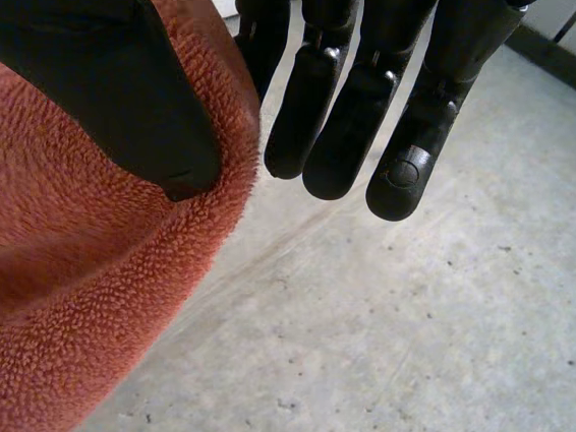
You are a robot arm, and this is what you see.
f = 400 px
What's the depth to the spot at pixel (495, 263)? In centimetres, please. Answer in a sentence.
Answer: Measured from the camera, the spot at pixel (495, 263) is 75.2 cm away.
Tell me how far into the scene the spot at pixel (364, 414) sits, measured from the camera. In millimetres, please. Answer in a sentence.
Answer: The estimated depth of the spot at pixel (364, 414) from the camera is 553 mm.
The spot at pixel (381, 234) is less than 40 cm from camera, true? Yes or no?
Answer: no
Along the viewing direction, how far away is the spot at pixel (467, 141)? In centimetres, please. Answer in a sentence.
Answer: In this image, the depth of the spot at pixel (467, 141) is roughly 93.4 cm.
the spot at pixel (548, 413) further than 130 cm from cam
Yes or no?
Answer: no
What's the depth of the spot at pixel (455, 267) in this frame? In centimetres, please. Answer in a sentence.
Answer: From the lens, the spot at pixel (455, 267) is about 72.7 cm away.
